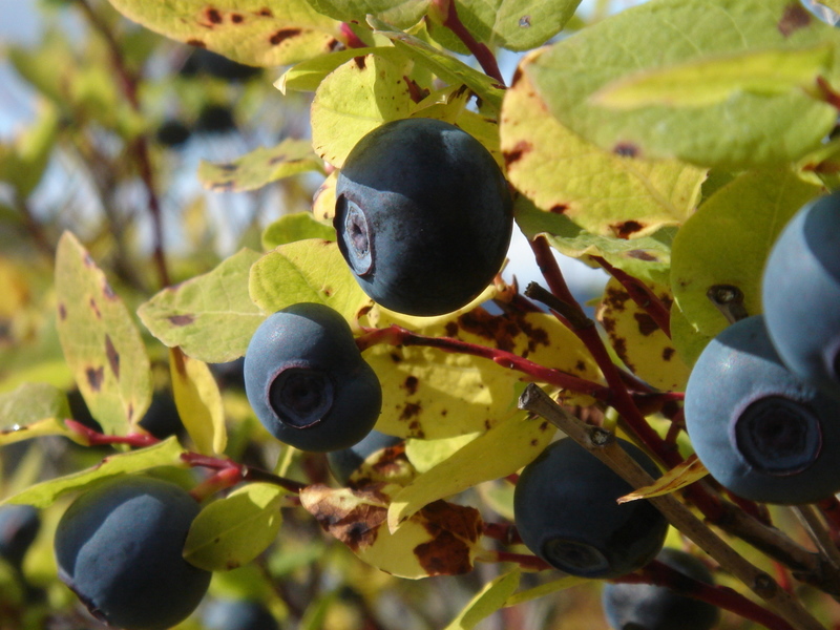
- Figure out whether the ripe blueberry at (422,215) or the small green leaf at (100,339) is nearer the camera.
- the ripe blueberry
